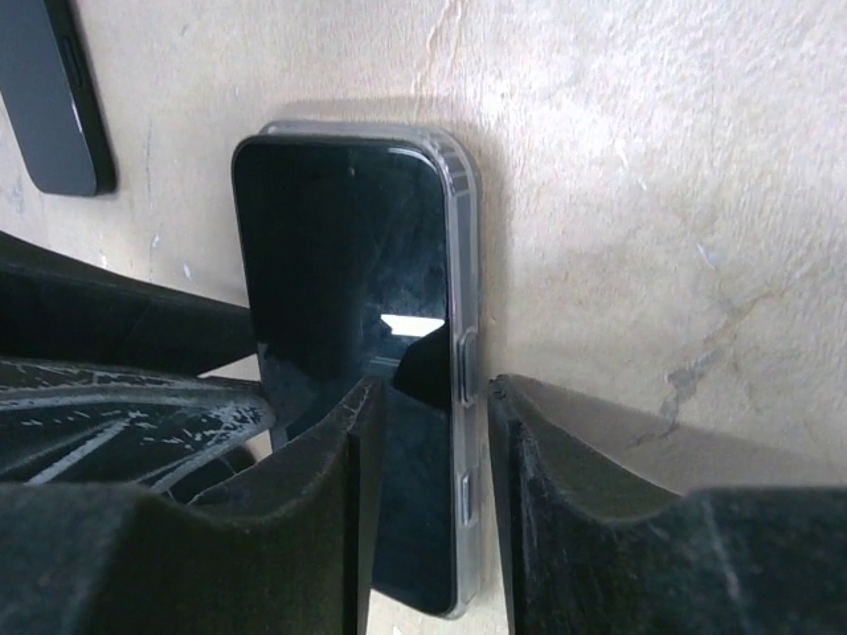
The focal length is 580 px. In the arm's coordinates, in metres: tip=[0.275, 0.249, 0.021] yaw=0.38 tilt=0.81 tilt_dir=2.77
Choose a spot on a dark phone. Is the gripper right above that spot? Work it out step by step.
Dark phone: pixel (33, 46)
Going straight down, the gripper lands at: (437, 385)
Offset right in the picture ≈ -0.195 m
Offset up in the picture ≈ 0.090 m
Picture right, in the arm's axes = (cos(yaw), sin(yaw)) = (cos(0.38), sin(0.38)) = (0.929, 0.371)
Picture up, in the arm's axes = (-sin(yaw), cos(yaw)) = (-0.371, 0.929)
Move = offset right * picture right + offset up * picture up = -0.195 * (0.929, 0.371) + 0.090 * (-0.371, 0.929) = (-0.215, 0.011) m
Goal = tip + move = (0.275, 0.249) + (-0.215, 0.011) = (0.060, 0.260) m
Length of the move = sqrt((-0.215)^2 + 0.011^2) = 0.215 m
Lined up (within 0.02 m)? 0.215 >= 0.02, so no
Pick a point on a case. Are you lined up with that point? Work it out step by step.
Case: pixel (442, 148)
Going straight down, the gripper lands at: (437, 385)
Offset right in the picture ≈ 0.002 m
Offset up in the picture ≈ 0.059 m
Picture right, in the arm's axes = (cos(yaw), sin(yaw)) = (cos(0.38), sin(0.38)) = (0.929, 0.371)
Picture up, in the arm's axes = (-sin(yaw), cos(yaw)) = (-0.371, 0.929)
Move = offset right * picture right + offset up * picture up = 0.002 * (0.929, 0.371) + 0.059 * (-0.371, 0.929) = (-0.020, 0.056) m
Goal = tip + move = (0.275, 0.249) + (-0.020, 0.056) = (0.255, 0.305) m
Length of the move = sqrt((-0.020)^2 + 0.056^2) = 0.059 m
Lined up (within 0.02 m)? 0.059 >= 0.02, so no
